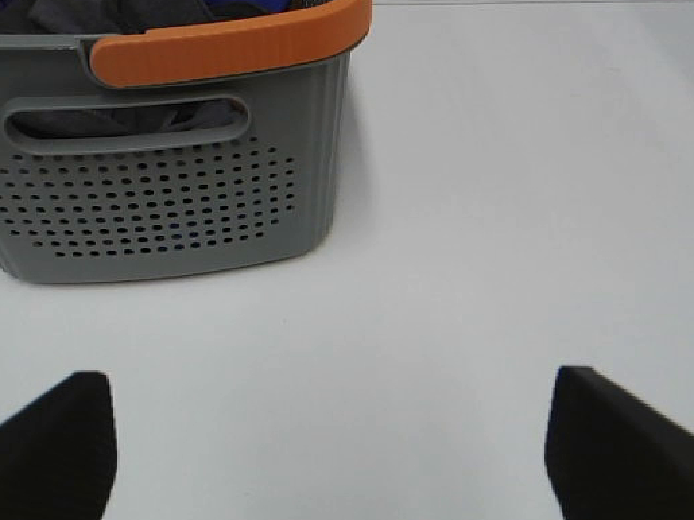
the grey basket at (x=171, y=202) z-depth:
39.2 cm
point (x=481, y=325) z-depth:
44.0 cm
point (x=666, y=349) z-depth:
43.5 cm
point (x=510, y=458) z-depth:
38.2 cm
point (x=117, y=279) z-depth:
43.7 cm
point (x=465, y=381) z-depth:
41.2 cm
